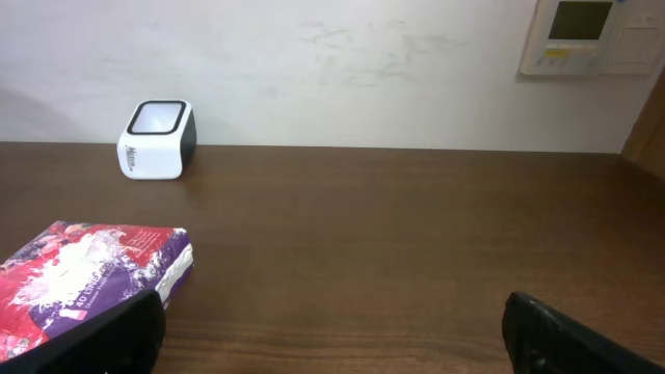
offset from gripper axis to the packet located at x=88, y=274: left: 7.2 in; down: 3.8 in
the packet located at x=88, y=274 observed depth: 10.0 in
